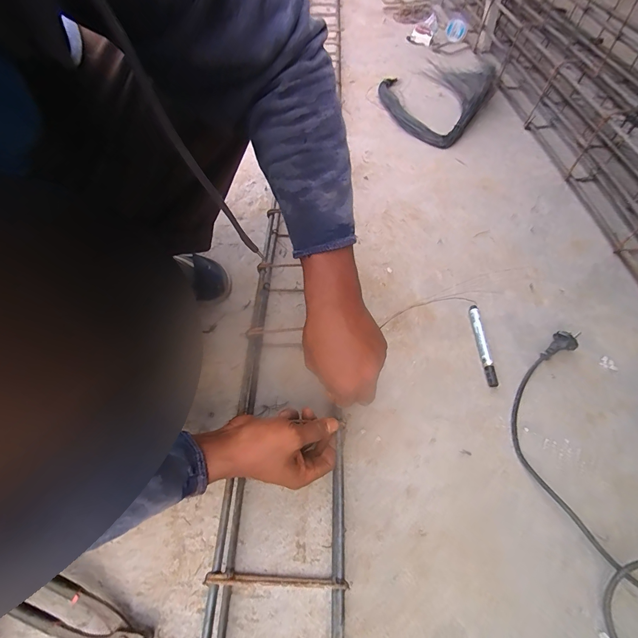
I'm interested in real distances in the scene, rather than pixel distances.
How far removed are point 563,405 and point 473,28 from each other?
156.9 cm

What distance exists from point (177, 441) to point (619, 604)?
51.4cm

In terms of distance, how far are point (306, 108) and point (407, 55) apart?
1219mm

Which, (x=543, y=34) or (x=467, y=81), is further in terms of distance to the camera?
(x=467, y=81)

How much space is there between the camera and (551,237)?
709 mm

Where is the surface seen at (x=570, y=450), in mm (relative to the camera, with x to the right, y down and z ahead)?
(344, 179, 463)

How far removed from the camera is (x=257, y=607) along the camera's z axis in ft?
1.260

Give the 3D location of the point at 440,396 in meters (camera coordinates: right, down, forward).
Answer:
(0.182, 0.116, 0.510)

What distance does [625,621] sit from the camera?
36.7 cm

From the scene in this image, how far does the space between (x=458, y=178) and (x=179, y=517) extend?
876 mm

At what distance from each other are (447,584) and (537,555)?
0.369ft

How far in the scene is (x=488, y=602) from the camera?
1.244ft

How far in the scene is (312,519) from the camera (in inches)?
16.93

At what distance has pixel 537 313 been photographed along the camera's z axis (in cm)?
59.1

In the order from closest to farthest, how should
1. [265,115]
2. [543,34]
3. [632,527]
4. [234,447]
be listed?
[265,115], [234,447], [632,527], [543,34]

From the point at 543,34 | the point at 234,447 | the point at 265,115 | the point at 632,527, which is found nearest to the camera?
the point at 265,115

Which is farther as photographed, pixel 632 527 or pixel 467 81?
pixel 467 81

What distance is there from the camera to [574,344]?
536 millimetres

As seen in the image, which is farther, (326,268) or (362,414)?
(362,414)

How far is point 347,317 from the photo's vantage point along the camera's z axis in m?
0.352

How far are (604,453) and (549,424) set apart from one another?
71 mm

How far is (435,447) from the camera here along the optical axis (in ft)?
1.551

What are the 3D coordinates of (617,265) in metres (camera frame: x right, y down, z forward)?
(0.568, -0.102, 0.646)
